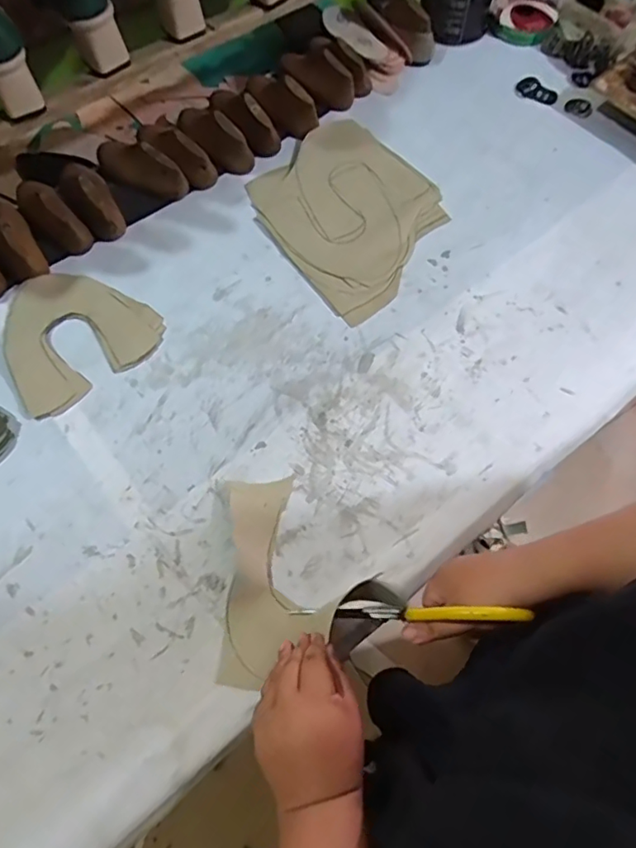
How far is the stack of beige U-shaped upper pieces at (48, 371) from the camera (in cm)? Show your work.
Edge pixels: (3, 339), (162, 339)
Physical span ≈ 18.8 cm
Apparent span = 162 − 3 = 159 px
Focal length ≈ 550 px
Distance from the camera = focal length × physical span ÷ apparent span = 550 × 18.8 ÷ 159 = 65.0 cm
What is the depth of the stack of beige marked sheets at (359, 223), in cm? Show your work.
Edge pixels: (272, 170), (388, 304)
Physical span ≈ 23.0 cm
Apparent span = √((388 − 272)² + (304 − 170)²) = 177 px
Distance from the camera = focal length × physical span ÷ apparent span = 550 × 23.0 ÷ 177 = 71.5 cm
